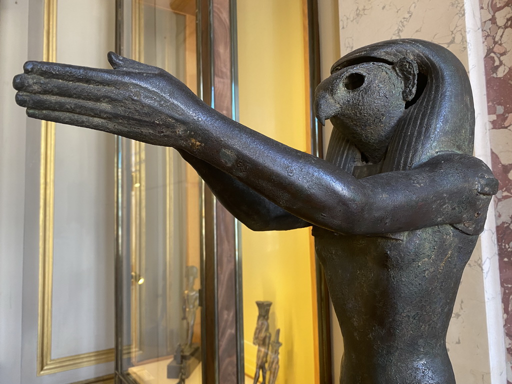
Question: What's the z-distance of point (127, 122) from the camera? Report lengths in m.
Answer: About 0.373 m.

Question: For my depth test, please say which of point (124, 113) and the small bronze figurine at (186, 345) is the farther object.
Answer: That's the small bronze figurine at (186, 345).

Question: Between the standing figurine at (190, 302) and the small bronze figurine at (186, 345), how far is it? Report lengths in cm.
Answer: It's about 8.3 cm.

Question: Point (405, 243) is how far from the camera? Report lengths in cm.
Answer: Roughly 45.5 cm from the viewpoint.

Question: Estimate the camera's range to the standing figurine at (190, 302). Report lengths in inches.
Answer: The camera is 38.8 in from the standing figurine at (190, 302).

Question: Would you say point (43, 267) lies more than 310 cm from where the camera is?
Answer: No

